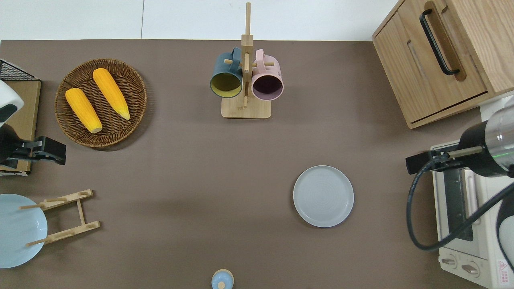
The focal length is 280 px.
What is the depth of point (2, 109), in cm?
38.5
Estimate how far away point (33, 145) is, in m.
0.465
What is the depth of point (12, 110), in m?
0.398
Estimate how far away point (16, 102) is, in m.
0.398
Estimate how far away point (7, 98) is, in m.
0.390
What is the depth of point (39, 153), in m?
0.496
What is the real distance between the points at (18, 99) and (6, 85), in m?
0.030
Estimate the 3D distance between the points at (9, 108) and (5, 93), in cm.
2.1
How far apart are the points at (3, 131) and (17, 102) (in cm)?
6.4
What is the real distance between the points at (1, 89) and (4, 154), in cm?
10.5
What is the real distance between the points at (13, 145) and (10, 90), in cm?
9.4
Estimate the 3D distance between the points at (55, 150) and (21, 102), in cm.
11.4
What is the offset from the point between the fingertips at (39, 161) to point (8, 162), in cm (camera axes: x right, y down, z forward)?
-3.9, -0.1, -2.5
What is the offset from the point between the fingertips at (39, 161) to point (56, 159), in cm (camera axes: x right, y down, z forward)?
6.0, -0.7, -3.7
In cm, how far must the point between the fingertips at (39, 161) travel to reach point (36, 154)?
7.2
